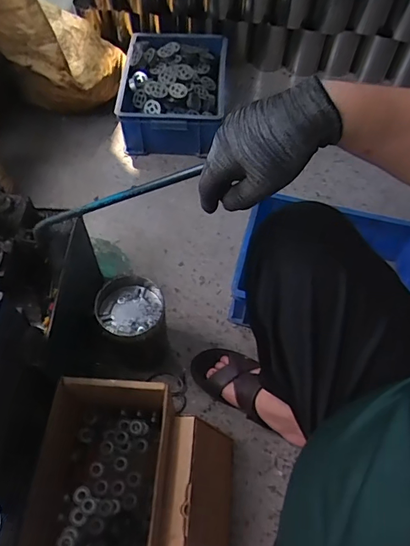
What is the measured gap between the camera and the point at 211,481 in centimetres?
83.0

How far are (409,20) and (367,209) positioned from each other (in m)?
0.70

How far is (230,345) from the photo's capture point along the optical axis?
993mm

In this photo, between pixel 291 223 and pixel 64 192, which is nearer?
pixel 291 223

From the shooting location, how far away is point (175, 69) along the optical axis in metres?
1.29

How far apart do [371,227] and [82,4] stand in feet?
4.15

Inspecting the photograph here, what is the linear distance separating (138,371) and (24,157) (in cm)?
75.4

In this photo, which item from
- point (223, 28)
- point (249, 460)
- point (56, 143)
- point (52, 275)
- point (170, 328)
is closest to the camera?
point (52, 275)

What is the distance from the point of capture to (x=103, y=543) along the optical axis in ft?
2.49

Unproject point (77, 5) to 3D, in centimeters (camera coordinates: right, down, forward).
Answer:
(-45.0, -94.5, 152.5)

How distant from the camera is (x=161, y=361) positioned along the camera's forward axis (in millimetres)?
973

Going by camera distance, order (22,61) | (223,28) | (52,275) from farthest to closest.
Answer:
1. (223,28)
2. (22,61)
3. (52,275)

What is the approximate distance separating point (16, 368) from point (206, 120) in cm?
82.5

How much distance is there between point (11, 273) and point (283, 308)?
0.46 m

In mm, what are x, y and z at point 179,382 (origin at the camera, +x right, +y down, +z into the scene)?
(-55, 238, 936)

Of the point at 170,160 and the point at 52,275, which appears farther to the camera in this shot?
the point at 170,160

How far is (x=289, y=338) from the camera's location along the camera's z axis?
57.2 centimetres

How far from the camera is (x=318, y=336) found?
56.7 cm

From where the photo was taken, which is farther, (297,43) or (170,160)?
(297,43)

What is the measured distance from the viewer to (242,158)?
40.2 cm

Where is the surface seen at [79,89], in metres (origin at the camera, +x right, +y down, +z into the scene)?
(-0.369, -0.538, 1.267)

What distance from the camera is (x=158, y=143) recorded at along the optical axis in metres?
1.30

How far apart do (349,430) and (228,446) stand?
49.7cm
